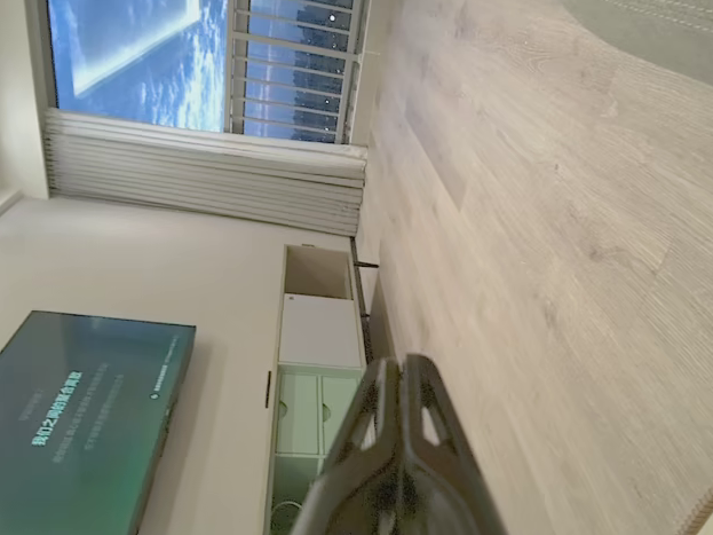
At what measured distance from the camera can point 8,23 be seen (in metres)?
3.227

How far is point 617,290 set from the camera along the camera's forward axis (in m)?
0.825

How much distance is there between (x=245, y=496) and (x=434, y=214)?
114.1 cm

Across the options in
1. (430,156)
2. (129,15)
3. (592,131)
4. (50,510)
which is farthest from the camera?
(129,15)

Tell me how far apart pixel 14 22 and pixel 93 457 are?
2584mm

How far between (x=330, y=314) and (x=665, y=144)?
1.709 m

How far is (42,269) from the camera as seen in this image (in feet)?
9.877

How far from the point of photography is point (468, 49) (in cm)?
171.2

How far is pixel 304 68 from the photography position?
3688mm

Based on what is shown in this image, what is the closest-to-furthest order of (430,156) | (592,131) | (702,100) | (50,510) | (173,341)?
(702,100), (592,131), (50,510), (430,156), (173,341)

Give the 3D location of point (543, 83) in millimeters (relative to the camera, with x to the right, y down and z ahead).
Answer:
(385, -378, 1157)

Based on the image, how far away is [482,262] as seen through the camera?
1.409m

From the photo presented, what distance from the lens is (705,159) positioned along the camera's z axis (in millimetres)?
665

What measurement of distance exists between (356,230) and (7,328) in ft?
6.750

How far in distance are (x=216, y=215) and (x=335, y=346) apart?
198.5 cm

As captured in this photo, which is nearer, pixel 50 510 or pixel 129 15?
pixel 50 510

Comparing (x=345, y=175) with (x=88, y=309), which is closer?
(x=88, y=309)

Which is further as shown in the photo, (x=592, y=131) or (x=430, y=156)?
(x=430, y=156)

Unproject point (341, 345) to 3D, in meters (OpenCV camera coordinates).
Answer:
(-0.052, 0.299, 2.159)

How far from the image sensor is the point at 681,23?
11.42 inches

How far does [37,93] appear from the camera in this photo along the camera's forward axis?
343.3 centimetres

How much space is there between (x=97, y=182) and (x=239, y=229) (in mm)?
930

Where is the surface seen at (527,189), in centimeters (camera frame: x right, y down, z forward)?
(36.3, -16.3, 118.9)
